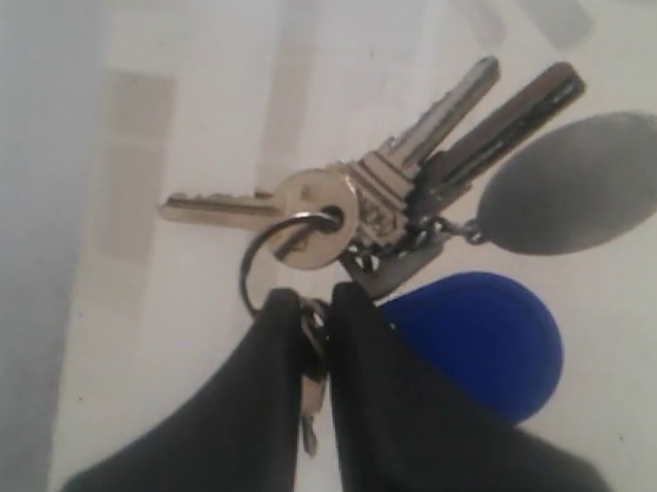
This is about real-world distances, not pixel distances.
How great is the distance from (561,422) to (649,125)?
0.131 m

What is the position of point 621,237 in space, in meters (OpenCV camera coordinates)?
(0.123, -0.004, 0.250)

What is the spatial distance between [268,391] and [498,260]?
0.682 feet

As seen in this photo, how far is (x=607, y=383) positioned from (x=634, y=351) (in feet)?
0.056

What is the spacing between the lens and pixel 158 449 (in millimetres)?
67

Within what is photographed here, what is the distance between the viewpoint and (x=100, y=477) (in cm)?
6.3

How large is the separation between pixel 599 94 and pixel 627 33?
0.027 m

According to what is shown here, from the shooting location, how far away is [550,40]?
260 mm

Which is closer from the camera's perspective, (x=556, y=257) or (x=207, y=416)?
(x=207, y=416)

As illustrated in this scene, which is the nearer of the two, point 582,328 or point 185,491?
point 185,491

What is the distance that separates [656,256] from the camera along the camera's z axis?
24.4 cm

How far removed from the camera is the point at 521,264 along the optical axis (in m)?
0.267

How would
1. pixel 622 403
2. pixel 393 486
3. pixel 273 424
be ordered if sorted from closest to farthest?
pixel 393 486
pixel 273 424
pixel 622 403

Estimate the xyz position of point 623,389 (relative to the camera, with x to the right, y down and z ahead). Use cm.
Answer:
(12.1, 5.9, 24.8)

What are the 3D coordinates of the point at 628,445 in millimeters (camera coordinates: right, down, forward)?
(122, 81, 248)

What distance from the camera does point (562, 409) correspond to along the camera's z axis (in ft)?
0.849

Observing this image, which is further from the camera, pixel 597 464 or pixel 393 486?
pixel 597 464

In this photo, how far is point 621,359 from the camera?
249 millimetres

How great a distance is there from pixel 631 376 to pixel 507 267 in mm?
65

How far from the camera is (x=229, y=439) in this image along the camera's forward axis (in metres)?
0.068

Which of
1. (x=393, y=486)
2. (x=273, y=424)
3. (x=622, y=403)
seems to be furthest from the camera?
(x=622, y=403)

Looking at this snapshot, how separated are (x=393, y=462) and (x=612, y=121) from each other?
0.229m

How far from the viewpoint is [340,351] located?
0.093 m
